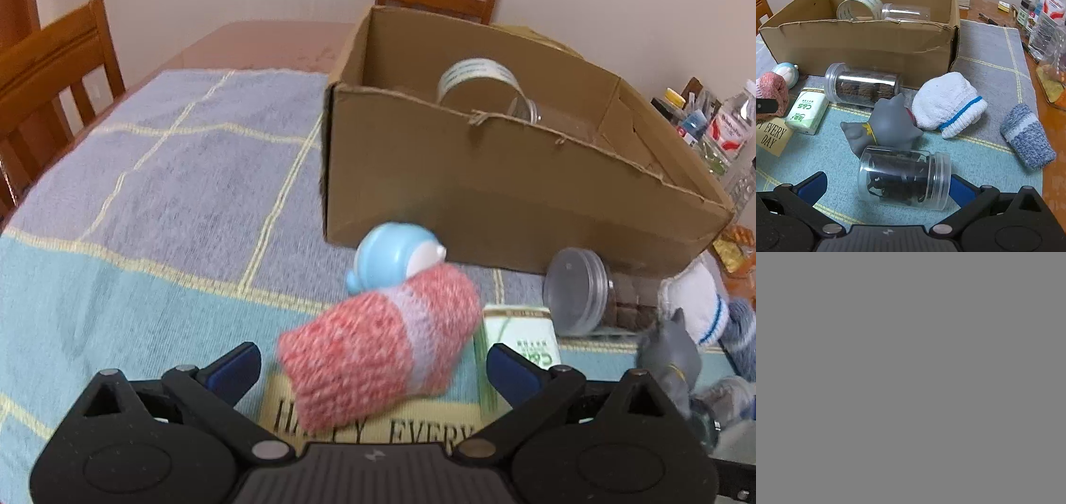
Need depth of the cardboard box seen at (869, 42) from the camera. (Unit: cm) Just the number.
18.8
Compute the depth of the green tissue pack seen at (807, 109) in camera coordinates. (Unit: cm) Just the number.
20.8
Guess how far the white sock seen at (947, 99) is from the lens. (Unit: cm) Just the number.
19.3
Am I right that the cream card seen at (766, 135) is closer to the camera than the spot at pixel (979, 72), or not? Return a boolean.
true
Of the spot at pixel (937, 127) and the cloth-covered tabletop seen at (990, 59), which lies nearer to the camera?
spot at pixel (937, 127)
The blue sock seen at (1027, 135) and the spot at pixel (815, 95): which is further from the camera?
spot at pixel (815, 95)
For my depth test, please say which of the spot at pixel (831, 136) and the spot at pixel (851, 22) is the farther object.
spot at pixel (831, 136)
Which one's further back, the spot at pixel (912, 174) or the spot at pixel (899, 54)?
spot at pixel (899, 54)
